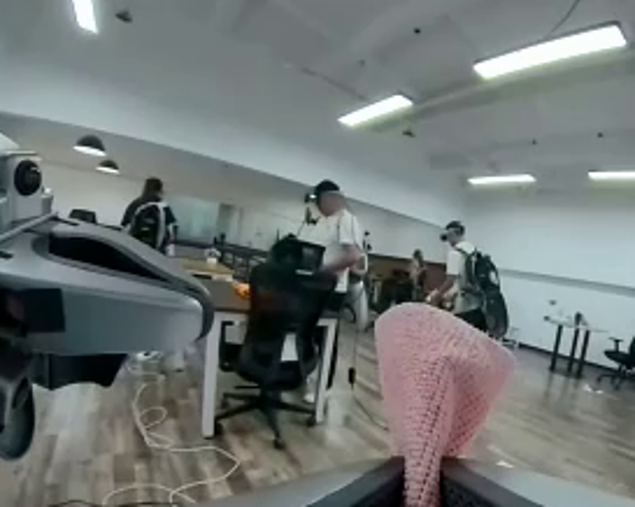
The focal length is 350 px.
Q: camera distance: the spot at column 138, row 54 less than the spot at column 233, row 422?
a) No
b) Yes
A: a) No
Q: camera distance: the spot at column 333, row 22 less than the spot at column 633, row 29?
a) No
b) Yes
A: a) No
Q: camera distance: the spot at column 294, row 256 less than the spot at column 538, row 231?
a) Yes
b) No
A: a) Yes
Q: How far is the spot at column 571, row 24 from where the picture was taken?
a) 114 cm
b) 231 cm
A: b) 231 cm
